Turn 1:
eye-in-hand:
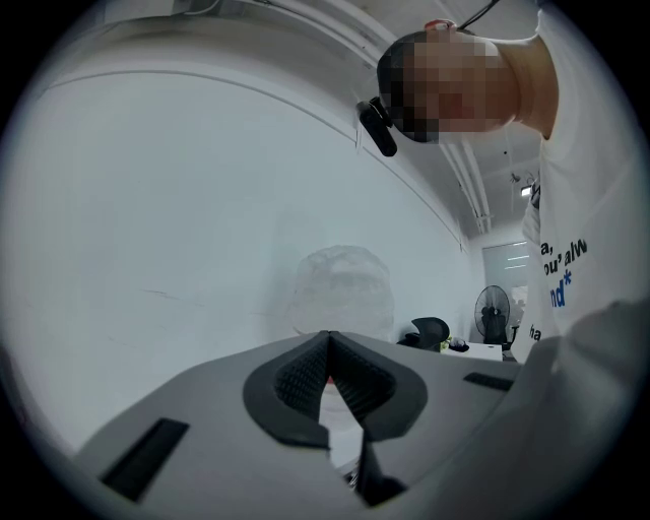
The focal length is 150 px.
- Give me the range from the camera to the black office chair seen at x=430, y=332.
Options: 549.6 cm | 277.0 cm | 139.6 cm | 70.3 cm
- 70.3 cm
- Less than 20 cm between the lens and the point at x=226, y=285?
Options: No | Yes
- No
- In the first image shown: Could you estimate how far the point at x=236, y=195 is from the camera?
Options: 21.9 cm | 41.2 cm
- 41.2 cm
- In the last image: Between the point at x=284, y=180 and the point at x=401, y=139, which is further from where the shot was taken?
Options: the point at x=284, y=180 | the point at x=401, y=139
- the point at x=401, y=139
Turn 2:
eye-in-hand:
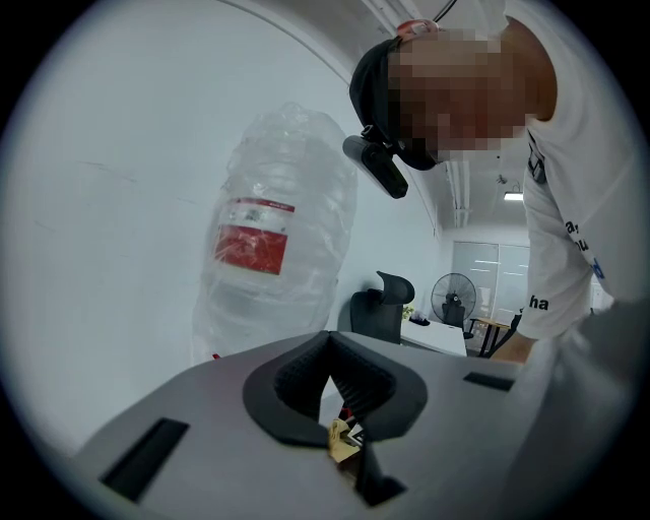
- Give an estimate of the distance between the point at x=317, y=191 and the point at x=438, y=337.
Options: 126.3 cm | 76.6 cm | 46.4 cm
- 126.3 cm
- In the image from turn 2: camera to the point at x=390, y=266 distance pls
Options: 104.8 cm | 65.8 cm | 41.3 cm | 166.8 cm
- 104.8 cm
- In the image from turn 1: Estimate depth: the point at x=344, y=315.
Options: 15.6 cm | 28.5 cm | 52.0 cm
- 28.5 cm
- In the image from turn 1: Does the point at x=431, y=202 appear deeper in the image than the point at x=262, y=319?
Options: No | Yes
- Yes
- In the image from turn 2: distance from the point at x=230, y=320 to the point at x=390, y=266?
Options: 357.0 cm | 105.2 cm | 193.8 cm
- 105.2 cm
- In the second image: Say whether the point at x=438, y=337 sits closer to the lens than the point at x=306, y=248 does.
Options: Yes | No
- No
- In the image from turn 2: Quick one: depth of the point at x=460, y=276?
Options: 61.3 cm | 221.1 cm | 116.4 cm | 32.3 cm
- 221.1 cm
